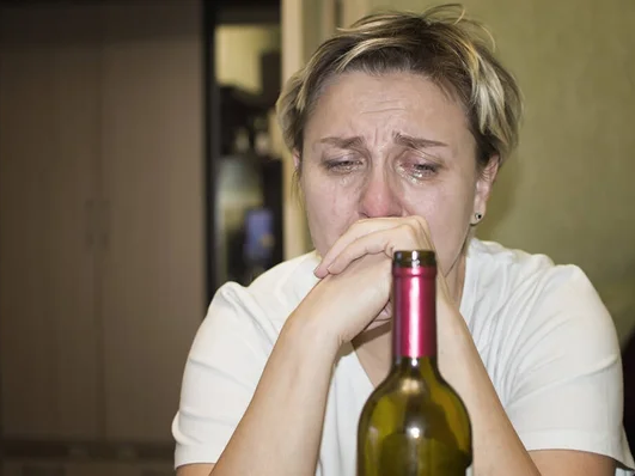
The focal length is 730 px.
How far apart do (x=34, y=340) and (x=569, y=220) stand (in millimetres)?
2869

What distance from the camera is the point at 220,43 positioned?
14.4ft

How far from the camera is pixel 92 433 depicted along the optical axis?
12.8 ft

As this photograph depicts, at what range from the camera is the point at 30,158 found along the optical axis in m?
3.97

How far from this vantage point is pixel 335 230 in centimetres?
103

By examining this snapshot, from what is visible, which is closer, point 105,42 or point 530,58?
point 530,58

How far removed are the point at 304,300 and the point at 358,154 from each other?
9.9 inches

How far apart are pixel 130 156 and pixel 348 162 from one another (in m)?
3.05

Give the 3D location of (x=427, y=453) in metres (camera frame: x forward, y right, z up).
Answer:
(0.55, 0.08, -0.16)

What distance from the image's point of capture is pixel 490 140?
113cm

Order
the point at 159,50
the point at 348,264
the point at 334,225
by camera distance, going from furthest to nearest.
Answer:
the point at 159,50, the point at 334,225, the point at 348,264

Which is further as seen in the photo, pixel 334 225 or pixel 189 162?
pixel 189 162

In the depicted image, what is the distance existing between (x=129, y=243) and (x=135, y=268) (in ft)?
0.45

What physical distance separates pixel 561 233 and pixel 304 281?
1483 millimetres

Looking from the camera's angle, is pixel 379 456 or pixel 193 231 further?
pixel 193 231

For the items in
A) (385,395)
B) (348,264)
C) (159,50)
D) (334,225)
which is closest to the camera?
(385,395)

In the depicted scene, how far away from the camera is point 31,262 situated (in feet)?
13.0

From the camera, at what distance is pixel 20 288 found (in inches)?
156

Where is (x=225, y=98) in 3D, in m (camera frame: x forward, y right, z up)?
(4.17, -0.53, 0.80)

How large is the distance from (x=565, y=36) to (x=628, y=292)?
2.85ft

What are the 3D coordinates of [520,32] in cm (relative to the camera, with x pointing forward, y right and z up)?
(242, 68, 68)

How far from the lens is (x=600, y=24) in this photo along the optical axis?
7.91ft

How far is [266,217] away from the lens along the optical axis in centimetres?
427
